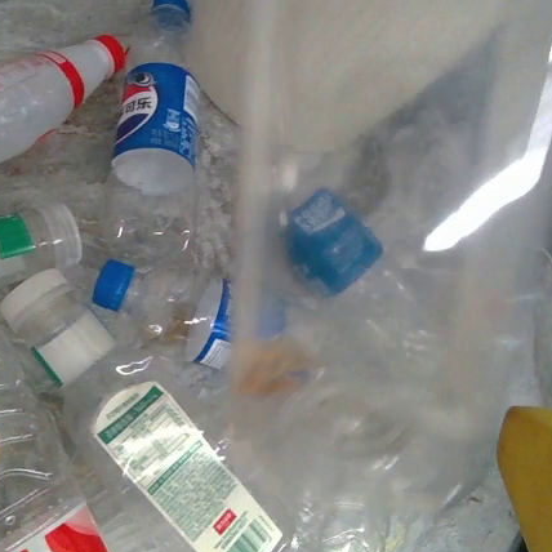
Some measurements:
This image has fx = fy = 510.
The gap between the jaw tips and the green-and-white label near (x=143, y=428) is about 18.8 centimetres.
In the wrist camera view, aligning the jaws with the dark blue label near (x=160, y=96) takes a move of 5.8 centimetres to the left and 1.6 centimetres up.
The lateral move that lines the hand up with the red cap is 10.2 centimetres to the left.
